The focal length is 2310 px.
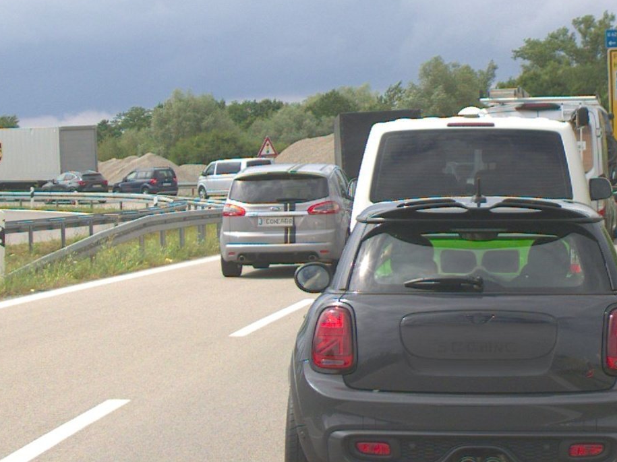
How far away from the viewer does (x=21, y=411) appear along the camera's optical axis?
14.9 m

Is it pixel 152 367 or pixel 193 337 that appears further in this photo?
pixel 193 337

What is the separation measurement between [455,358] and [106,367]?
8554 millimetres

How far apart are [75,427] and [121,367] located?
4.31 meters

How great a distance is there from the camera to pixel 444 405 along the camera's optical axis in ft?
32.9

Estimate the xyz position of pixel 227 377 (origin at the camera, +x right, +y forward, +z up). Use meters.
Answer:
(-0.61, 17.32, -1.09)

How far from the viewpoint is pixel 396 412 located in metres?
9.90

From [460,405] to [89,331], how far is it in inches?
498

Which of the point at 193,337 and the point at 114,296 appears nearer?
the point at 193,337

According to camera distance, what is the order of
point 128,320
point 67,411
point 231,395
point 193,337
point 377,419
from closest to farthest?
1. point 377,419
2. point 67,411
3. point 231,395
4. point 193,337
5. point 128,320

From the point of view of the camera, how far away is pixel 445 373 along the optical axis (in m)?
10.0

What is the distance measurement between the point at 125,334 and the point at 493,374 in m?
12.3

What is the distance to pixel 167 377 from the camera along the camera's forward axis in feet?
57.0

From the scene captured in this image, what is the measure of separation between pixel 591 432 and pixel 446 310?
2.65 ft

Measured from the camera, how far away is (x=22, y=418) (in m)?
14.5

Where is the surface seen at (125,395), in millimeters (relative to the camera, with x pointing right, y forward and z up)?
(-1261, 15922, -1132)

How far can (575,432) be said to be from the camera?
9888 millimetres

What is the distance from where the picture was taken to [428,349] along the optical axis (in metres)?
9.88

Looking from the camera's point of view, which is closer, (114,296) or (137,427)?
(137,427)

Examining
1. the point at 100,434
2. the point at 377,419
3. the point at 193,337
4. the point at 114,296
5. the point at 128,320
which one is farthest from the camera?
the point at 114,296

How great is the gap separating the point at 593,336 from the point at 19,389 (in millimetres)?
7281

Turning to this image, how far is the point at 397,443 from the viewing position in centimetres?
998

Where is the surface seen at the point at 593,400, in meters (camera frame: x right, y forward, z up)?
(1.21, 9.92, -0.72)
